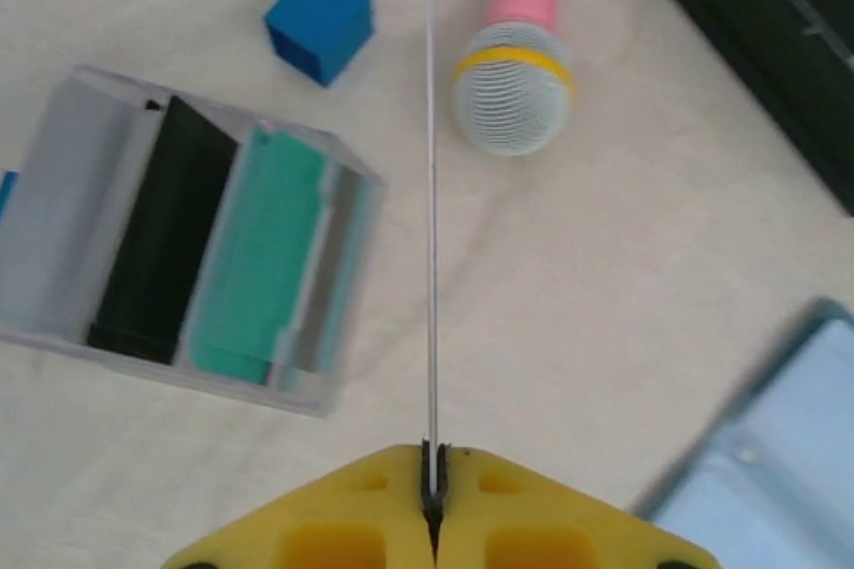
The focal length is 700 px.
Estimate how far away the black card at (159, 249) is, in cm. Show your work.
Actual span ≈ 9.0 cm
Endpoints: (127, 354), (201, 114)
Span in the image = √((201 - 127)² + (354 - 114)²) = 251 px
Distance from the camera = focal length × actual span / span in the image = 700 × 9.0 / 251 = 25.1 cm
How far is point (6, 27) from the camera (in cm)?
32.8
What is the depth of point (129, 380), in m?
0.286
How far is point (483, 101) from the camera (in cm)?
28.4
